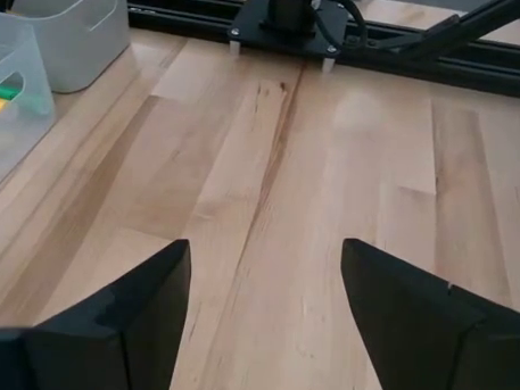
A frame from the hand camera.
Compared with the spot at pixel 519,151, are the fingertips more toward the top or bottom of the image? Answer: Bottom.
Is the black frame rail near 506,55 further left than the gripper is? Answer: No.
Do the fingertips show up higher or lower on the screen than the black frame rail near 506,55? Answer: Lower.
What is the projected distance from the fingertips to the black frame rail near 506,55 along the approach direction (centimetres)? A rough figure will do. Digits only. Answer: 33
